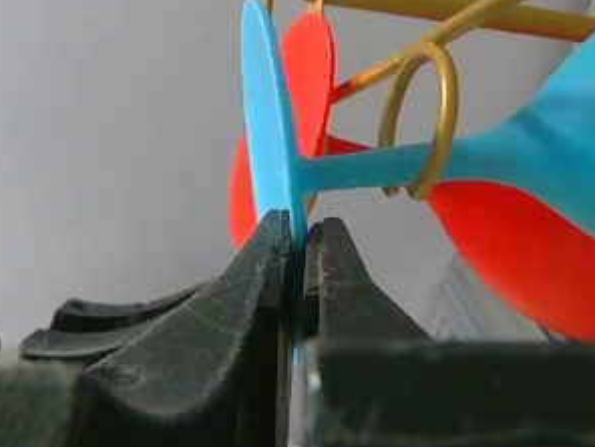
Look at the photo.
Depth to point (21,218), please. I need it in cm.

It's about 66.1 cm away.

Can you estimate how far point (226,301) is from point (105,33)? I need it in cm.

roughly 53.2 cm

Figure out whether point (105,33) or point (270,274) is nearer the camera.

The nearer one is point (270,274).

If I'm looking through this camera, how far away is point (204,365)? I need it in cm.

I'd estimate 8.1 cm.

Point (226,301) vs point (45,282), which is nearer the lens?

Closer: point (226,301)

i need the depth for point (27,119)
I need it in cm.

61.7 cm, roughly.

